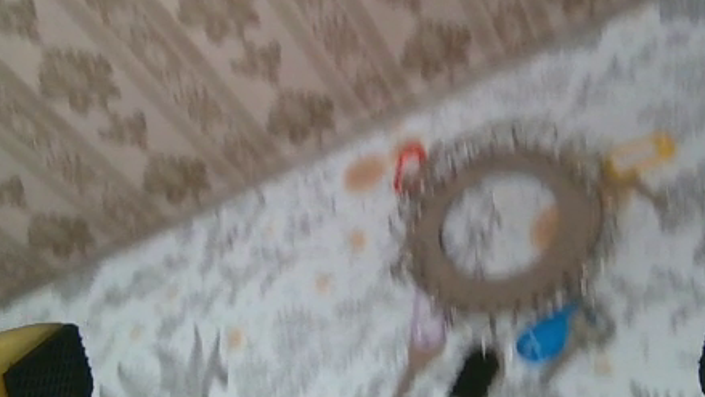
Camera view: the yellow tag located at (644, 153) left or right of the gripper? right
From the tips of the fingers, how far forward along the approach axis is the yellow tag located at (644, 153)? 30.4 centimeters
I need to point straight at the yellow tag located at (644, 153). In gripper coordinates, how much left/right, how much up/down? right by 17.8 centimeters / down by 13.7 centimeters
